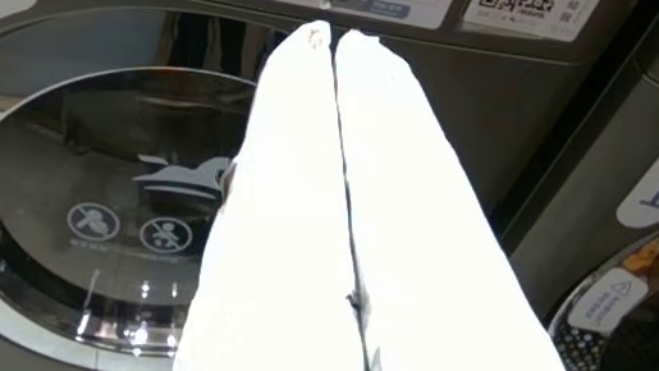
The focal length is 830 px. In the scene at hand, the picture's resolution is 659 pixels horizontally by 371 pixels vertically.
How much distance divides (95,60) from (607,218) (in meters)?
0.51

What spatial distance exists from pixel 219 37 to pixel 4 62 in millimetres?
182

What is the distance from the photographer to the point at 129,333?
974 mm

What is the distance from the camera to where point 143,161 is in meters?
0.79

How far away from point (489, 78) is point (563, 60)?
0.06 m

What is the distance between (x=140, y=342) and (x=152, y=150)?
302 mm

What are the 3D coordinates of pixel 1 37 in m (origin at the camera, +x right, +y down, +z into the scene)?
(-0.265, -0.119, 0.653)

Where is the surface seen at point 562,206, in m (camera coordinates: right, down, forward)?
(0.230, 0.019, 0.872)

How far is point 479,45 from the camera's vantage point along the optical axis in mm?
699

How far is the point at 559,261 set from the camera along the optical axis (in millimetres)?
914

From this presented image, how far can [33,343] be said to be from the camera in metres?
0.96

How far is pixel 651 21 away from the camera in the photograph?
29.30 inches

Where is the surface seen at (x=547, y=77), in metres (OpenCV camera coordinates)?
(0.185, -0.095, 0.741)

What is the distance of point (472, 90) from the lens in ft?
2.42

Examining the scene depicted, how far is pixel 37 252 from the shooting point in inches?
34.59

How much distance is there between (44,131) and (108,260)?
19.1 cm

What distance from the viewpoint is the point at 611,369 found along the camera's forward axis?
3.389 ft
